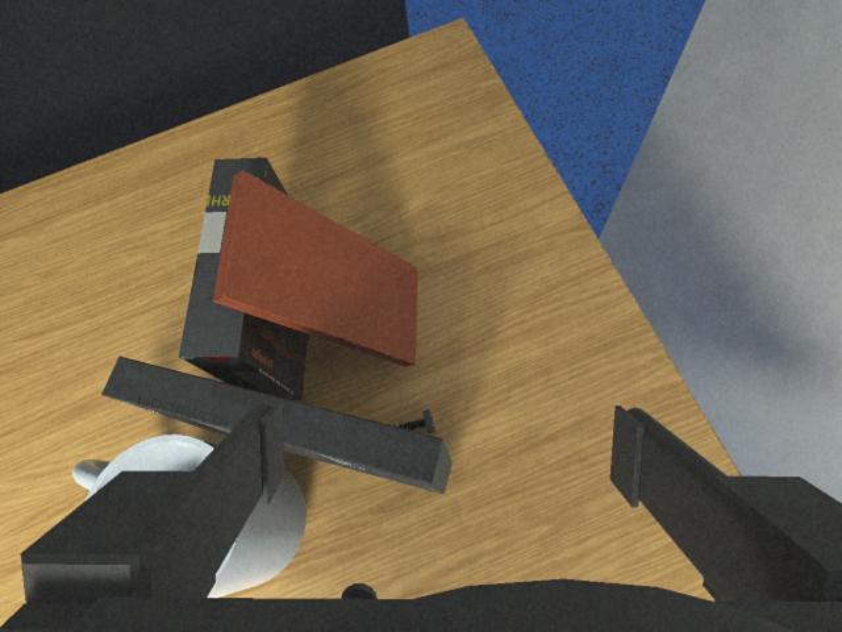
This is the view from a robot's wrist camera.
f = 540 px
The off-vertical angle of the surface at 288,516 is 0°.
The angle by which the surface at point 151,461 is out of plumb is 0°.
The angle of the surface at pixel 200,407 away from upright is 90°.
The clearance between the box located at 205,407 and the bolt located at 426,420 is 0.8 cm.
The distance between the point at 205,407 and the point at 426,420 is 13.3 cm.
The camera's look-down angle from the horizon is 69°.
